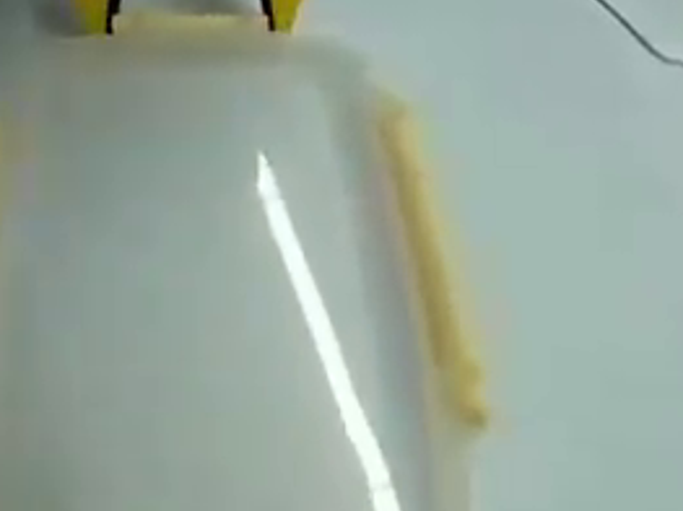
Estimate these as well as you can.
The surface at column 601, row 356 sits 172 mm from the camera.
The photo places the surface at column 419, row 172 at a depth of 193 mm.
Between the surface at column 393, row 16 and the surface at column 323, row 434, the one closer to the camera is the surface at column 323, row 434.
